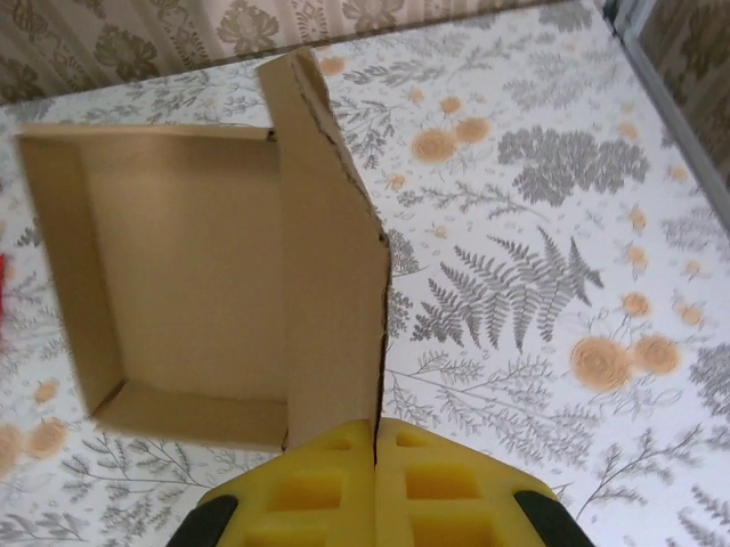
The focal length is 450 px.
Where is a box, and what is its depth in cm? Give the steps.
Position in the image: (219, 256)
Endpoints: (185, 126), (267, 448)
Apparent span = √((267 − 185)² + (448 − 126)²) = 332 px
Actual span ≈ 21.0 cm
Distance from the camera = focal length × actual span ÷ apparent span = 450 × 21.0 ÷ 332 = 28.5 cm
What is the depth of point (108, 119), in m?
0.49
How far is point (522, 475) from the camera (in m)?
0.07
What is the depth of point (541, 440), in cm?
30.7
